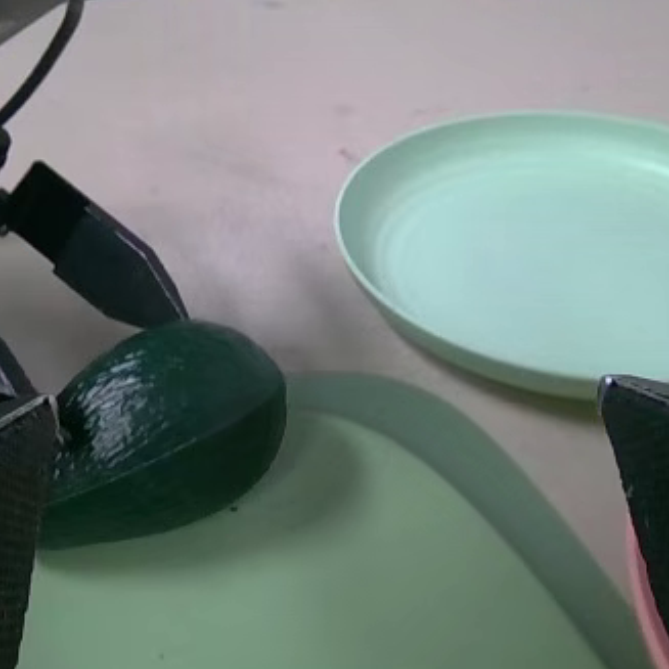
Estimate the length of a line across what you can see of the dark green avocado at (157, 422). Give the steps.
Physical size ≈ 5.5 cm
Endpoints: (145, 332), (172, 529)
Size in pixels = √((172 − 145)² + (529 − 332)²) = 199 px
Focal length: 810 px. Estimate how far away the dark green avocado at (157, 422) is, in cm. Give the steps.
Distance = focal length × physical size / size in pixels = 810 × 5.5 / 199 = 22.4 cm
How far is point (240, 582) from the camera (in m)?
0.223
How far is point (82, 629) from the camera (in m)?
0.216
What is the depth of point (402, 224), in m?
0.353
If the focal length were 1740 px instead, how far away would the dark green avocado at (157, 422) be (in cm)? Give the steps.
Distance = focal length × physical size / size in pixels = 1740 × 5.5 / 199 = 48.1 cm
